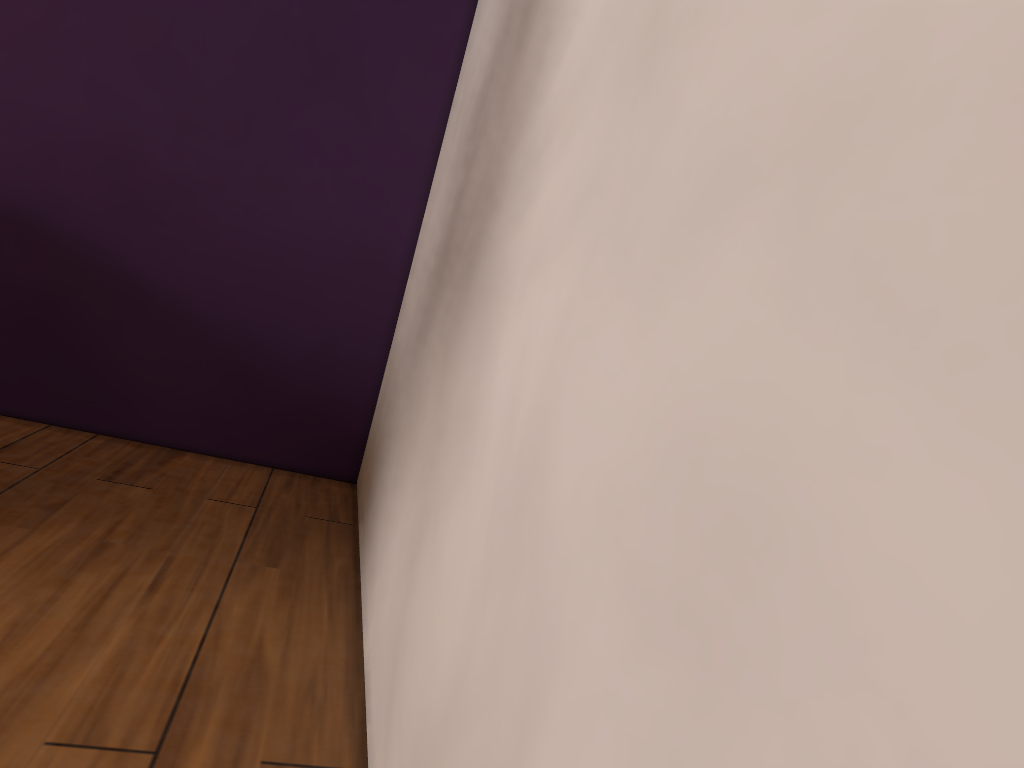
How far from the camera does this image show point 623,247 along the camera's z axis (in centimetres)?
49.2

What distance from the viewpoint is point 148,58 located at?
1.991 meters

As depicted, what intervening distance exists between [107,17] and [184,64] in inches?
8.84

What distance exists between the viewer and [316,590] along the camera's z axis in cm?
145.8

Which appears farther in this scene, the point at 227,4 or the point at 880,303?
the point at 227,4

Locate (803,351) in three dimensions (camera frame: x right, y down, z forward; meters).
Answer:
(0.117, -0.013, 0.277)

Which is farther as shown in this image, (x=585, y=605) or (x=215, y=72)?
(x=215, y=72)

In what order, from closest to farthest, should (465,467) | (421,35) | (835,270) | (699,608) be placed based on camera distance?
1. (835,270)
2. (699,608)
3. (465,467)
4. (421,35)

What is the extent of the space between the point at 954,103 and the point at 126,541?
5.265 feet

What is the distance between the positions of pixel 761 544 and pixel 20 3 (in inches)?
96.37

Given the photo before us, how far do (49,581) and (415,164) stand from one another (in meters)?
1.522

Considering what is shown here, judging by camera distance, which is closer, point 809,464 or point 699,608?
point 809,464

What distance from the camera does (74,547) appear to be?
1364 millimetres

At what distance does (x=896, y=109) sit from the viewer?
25.9cm

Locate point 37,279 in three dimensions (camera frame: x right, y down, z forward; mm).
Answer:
(-1376, -303, 2006)

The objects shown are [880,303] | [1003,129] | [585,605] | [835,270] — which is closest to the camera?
[1003,129]

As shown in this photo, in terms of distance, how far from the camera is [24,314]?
2.011 meters

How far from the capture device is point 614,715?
352 millimetres

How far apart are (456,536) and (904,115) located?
2.025 ft

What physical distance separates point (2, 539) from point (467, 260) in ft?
3.419

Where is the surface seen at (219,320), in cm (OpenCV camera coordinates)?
(-90.2, -19.6, 213.3)

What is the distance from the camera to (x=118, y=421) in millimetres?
2108

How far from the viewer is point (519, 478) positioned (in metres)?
0.598
